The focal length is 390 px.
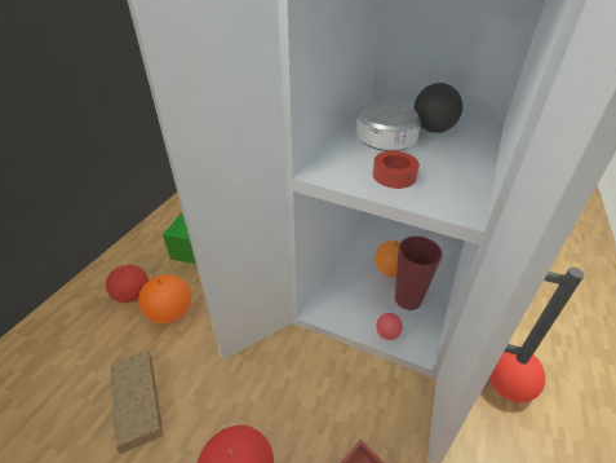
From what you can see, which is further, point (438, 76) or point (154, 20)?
point (438, 76)

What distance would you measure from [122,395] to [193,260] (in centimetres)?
25.4

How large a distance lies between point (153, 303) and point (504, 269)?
19.20 inches

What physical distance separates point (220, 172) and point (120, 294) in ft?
1.138

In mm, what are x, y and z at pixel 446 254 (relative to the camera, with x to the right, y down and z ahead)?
(266, 43, 722)

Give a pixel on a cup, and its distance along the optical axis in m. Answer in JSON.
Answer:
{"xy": [412, 273], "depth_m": 0.562}

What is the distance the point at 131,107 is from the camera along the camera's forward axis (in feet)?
2.867

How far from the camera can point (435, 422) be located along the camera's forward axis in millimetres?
472

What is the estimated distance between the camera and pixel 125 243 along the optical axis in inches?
30.64

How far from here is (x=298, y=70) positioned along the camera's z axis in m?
0.383

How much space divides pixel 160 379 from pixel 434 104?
52.8 centimetres

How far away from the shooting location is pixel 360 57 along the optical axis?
1.752 feet

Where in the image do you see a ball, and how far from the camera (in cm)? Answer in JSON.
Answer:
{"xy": [389, 326], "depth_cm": 56.1}

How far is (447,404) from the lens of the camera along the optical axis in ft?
1.381

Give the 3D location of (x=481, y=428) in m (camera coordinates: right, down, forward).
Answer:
(0.229, 0.259, 0.500)

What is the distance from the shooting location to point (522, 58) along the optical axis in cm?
50.7

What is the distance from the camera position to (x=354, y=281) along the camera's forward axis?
675 mm
